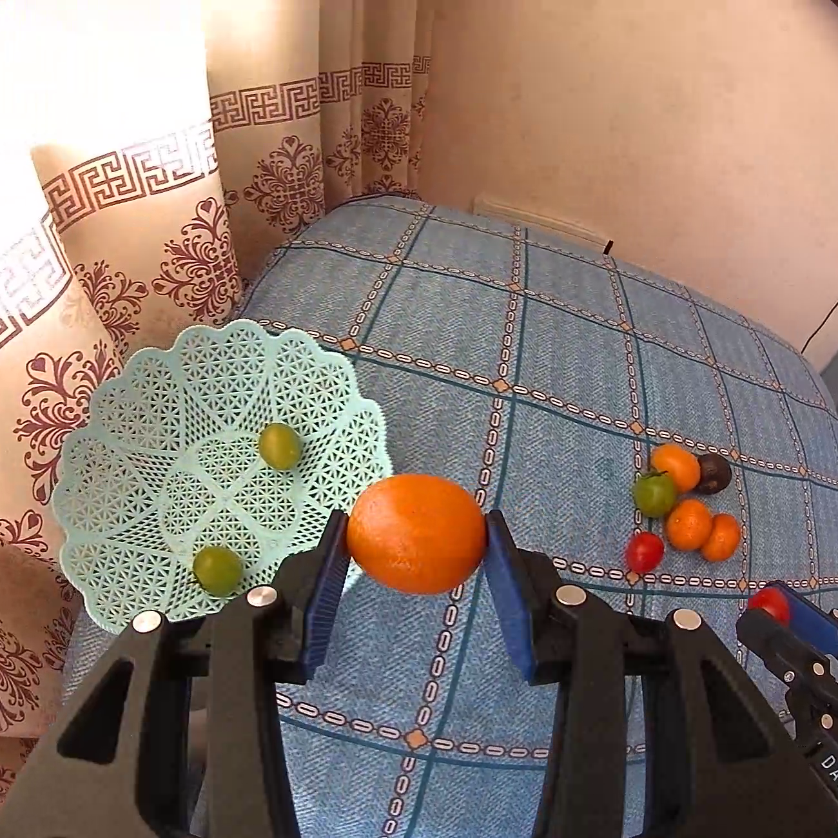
Compared with 1.8 cm, is the orange fruit at (416, 530) wider? Answer: yes
The lacy green basket at (165, 476) doesn't move, so does the orange fruit at (416, 530) have to travel farther from the camera or closer to the camera to get to it? Answer: farther
which direction in depth does the red tomato at (644, 551) travel to get to the orange fruit at (416, 530): farther from the camera or closer to it? Answer: closer
Across the image, toward the orange fruit at (416, 530), which way does the red tomato at (644, 551) need to go? Left or right? Answer: left
is the lacy green basket at (165, 476) left or right of the red tomato at (644, 551) in this picture? Answer: left
